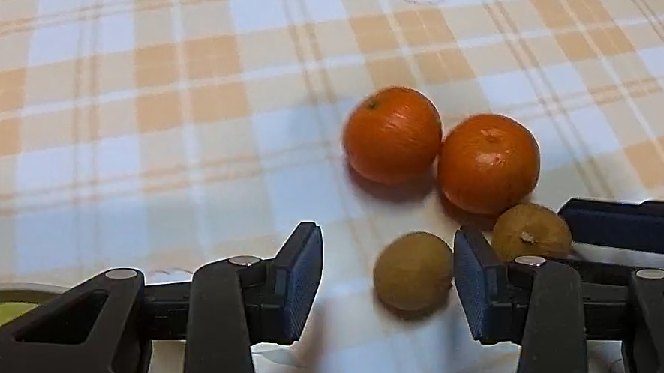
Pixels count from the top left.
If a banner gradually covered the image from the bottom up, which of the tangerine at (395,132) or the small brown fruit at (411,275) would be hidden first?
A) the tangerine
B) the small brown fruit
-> B
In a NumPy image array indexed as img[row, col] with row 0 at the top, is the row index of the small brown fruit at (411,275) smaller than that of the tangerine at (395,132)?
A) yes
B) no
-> B
